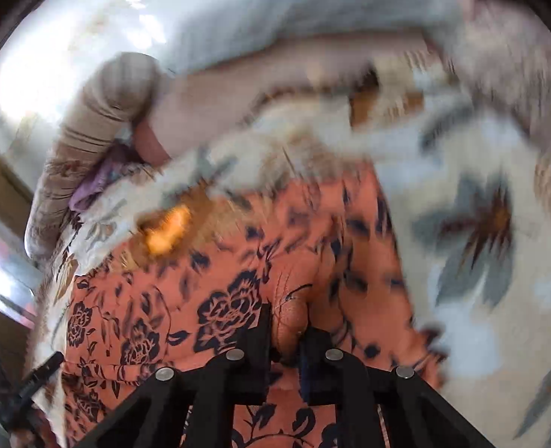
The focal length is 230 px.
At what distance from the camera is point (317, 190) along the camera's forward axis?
219 millimetres

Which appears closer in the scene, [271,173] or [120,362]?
[120,362]

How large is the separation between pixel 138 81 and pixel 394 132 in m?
0.491

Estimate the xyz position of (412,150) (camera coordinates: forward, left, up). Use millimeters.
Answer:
(227, -159, 91)

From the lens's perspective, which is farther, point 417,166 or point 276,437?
point 417,166

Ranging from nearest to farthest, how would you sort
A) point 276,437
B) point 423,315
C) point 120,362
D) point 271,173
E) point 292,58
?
1. point 276,437
2. point 423,315
3. point 120,362
4. point 271,173
5. point 292,58

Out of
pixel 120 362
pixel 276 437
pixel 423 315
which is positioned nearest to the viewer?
pixel 276 437

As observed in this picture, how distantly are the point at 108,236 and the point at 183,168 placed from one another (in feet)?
0.667

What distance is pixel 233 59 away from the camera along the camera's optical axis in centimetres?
36.9

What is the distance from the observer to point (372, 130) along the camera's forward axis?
28.3 cm

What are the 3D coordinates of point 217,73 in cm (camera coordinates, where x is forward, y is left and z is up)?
(38.6, 11.7, 30.9)

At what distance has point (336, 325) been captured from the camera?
0.436 ft

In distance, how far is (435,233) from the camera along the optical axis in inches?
6.38

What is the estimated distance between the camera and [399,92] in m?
0.326

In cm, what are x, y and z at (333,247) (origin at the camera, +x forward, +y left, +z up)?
(17.3, -4.5, -1.7)

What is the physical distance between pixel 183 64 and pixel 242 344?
1.438ft

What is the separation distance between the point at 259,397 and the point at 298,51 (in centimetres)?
49.6

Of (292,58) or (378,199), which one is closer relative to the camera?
(378,199)

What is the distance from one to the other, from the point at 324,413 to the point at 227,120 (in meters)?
0.483

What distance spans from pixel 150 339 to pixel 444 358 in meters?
0.250

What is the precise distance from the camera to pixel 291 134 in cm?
33.6

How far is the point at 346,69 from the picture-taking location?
349 millimetres

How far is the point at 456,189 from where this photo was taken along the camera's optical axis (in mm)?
176
